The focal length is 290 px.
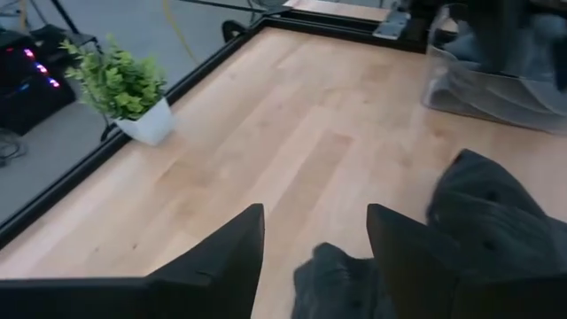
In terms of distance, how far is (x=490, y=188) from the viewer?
295 millimetres

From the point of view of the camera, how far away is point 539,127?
42.5cm

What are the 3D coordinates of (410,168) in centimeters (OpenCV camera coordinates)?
(17.7, 0.9, 40.6)

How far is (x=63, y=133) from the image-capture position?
1.800 meters

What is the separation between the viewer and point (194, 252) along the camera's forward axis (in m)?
0.069

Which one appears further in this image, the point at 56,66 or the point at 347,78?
the point at 56,66

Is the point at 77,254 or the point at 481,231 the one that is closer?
the point at 481,231

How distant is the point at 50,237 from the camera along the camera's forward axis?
38.8 cm

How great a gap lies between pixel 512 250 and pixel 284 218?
237 mm

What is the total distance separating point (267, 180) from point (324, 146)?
105 mm

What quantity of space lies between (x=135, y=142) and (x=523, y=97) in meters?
0.605

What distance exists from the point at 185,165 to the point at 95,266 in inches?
6.99

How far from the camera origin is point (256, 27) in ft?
2.323

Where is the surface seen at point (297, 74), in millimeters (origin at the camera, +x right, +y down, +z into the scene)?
(23, -178, 583)

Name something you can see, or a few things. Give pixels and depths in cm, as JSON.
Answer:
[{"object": "hat", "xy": [479, 213], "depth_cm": 27.8}]

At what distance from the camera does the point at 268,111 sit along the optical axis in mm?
516

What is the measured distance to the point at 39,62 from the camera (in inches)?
73.09

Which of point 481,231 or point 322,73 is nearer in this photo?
point 481,231
